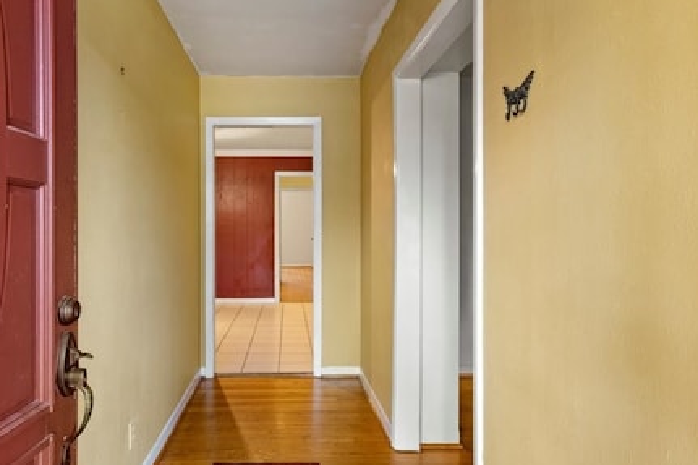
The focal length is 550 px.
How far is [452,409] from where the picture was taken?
2.99m

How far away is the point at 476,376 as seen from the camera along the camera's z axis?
5.26 feet

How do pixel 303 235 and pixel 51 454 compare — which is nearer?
pixel 51 454

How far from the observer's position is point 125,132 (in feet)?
7.02

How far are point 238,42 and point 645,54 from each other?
291cm

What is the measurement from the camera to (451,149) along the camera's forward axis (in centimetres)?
299

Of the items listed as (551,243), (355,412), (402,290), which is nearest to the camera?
(551,243)

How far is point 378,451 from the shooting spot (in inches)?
111

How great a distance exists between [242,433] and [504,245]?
2123 millimetres

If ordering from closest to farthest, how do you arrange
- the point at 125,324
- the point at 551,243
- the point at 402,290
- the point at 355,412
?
the point at 551,243 < the point at 125,324 < the point at 402,290 < the point at 355,412

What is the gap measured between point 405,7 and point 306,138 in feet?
15.0

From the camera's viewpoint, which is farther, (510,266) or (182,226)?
(182,226)

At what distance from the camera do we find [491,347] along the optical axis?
154 cm

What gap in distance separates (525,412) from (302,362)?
3.50 m

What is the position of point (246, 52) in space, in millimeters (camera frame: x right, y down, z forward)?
(-680, -1177, 3623)

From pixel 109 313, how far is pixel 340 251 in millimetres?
2575

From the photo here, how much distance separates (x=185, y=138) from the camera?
358 centimetres

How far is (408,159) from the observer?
292 cm

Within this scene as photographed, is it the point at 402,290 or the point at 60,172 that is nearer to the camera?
the point at 60,172

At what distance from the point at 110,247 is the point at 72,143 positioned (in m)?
1.01

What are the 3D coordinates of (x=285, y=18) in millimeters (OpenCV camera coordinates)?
(-357, -1172, 3066)

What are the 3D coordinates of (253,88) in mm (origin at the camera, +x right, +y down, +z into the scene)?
(-739, -1095, 4194)

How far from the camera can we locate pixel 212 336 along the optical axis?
416 cm
